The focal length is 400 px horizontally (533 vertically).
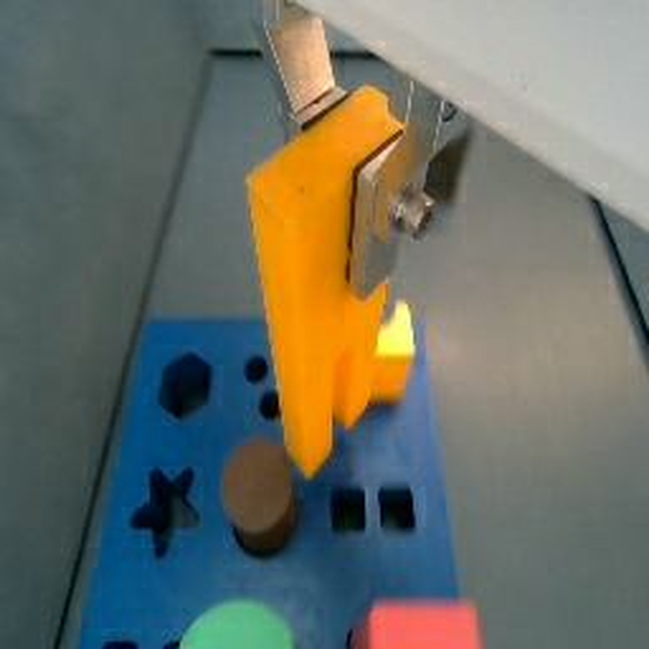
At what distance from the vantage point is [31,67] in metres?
0.360

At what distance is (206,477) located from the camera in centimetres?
27.4

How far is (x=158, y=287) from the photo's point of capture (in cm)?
40.5

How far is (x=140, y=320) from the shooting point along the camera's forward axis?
0.387 metres

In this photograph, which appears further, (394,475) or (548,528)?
(548,528)

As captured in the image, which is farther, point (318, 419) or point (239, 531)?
point (239, 531)

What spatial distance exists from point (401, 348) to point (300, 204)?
0.527ft

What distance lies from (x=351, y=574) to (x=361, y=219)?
18.8 centimetres

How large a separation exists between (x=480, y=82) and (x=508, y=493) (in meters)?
0.308

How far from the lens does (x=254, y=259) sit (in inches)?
16.59

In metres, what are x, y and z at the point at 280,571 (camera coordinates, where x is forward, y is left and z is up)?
(0.248, 0.023, -0.115)

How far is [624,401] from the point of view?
0.352 meters

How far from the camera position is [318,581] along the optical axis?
0.808 feet

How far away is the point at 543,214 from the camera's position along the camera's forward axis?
450 mm

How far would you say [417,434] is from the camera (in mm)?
287

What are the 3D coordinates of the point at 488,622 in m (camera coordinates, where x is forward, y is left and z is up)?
(0.280, -0.122, -0.158)

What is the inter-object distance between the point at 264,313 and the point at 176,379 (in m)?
0.102

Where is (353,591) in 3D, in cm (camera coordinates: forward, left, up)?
(24.4, -2.3, -12.3)

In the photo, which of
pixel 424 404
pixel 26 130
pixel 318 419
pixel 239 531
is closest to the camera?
pixel 318 419

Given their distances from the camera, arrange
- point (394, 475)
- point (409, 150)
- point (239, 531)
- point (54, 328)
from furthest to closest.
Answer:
point (54, 328)
point (394, 475)
point (239, 531)
point (409, 150)

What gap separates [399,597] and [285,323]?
17.0 centimetres

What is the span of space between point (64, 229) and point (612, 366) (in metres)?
0.507

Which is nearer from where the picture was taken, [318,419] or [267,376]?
[318,419]
